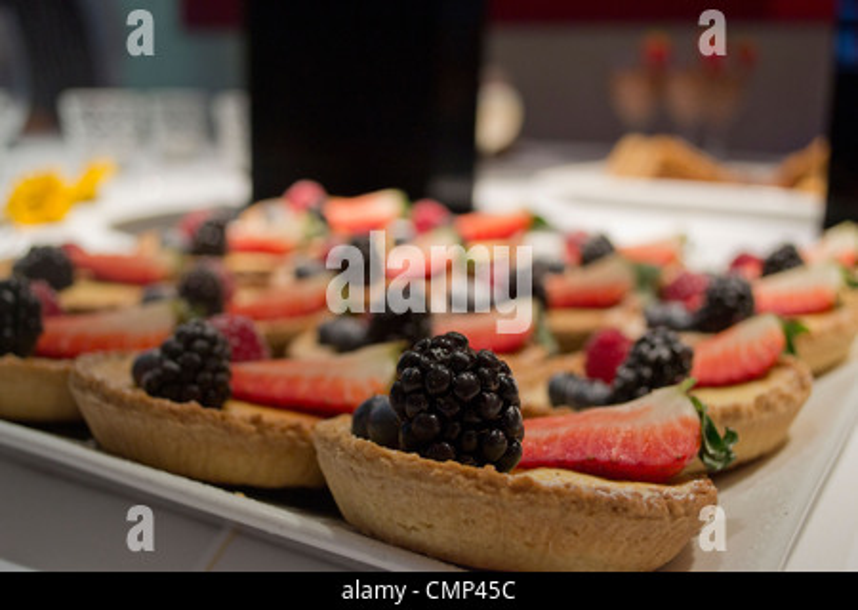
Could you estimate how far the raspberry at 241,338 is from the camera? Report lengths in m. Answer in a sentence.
The raspberry at 241,338 sits 0.358 m from the camera.
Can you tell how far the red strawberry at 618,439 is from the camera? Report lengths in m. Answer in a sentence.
The red strawberry at 618,439 appears at a camera distance of 0.285 m.
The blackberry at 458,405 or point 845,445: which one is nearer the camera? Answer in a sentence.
Of the blackberry at 458,405 and point 845,445, the shallower in depth is the blackberry at 458,405.
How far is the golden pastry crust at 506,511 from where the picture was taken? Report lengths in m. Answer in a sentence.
The golden pastry crust at 506,511 appears at a camera distance of 0.268 m.
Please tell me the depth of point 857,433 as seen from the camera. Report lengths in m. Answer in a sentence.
Point 857,433 sits 0.347 m from the camera.
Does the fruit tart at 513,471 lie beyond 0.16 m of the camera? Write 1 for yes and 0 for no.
1
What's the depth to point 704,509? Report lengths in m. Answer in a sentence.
Point 704,509 is at a depth of 0.279 m.
